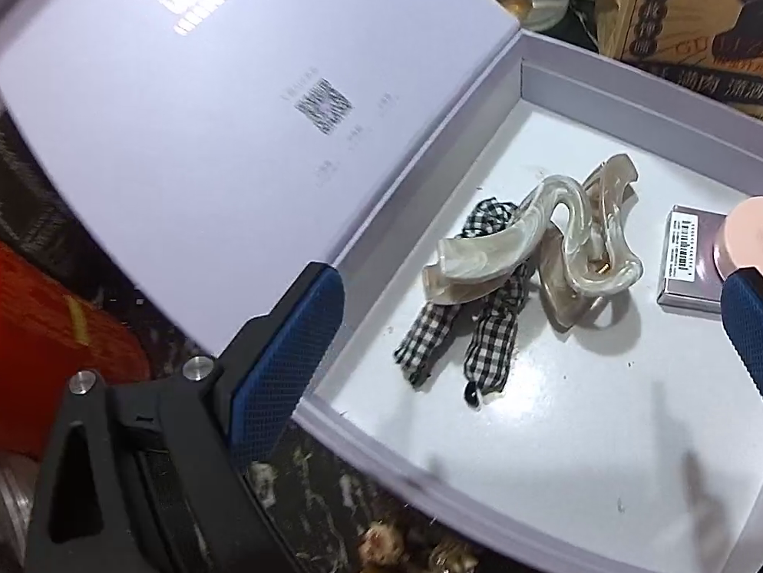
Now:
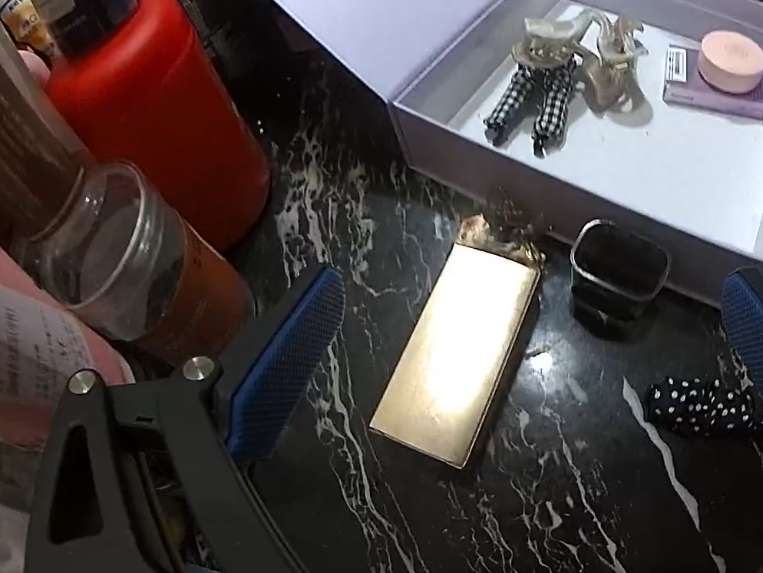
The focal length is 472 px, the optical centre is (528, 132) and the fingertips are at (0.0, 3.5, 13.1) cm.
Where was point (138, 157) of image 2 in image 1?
out of view
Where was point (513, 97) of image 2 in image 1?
[433, 330]
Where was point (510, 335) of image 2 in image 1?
out of view
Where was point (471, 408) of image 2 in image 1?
out of view
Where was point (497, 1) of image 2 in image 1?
[406, 165]
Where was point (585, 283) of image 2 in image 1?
out of view
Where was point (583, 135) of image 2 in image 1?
[537, 373]
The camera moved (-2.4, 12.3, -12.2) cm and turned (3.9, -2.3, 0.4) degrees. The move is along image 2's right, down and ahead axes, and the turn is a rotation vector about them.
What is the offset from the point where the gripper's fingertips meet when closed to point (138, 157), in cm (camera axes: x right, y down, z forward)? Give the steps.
Same point in image 1: out of view, so can't triangulate
Depth ~ 17.9 cm
Right of the camera ~ -19.9 cm
Down from the camera ~ 1.2 cm
Offset = (right, down, depth) - fingertips = (-19.9, 1.2, 17.9) - (0.0, 3.5, 13.1) = (-19.9, -2.3, 4.8) cm
Between the fingers? no
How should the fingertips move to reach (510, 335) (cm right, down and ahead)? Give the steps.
Same point in image 1: out of view, so can't triangulate
Depth ~ 19.5 cm
Right of the camera ~ -0.8 cm
Down from the camera ~ 8.9 cm
Offset = (right, down, depth) - fingertips = (-0.8, 8.9, 19.5) - (0.0, 3.5, 13.1) = (-0.8, 5.4, 6.4) cm
Between the fingers? no
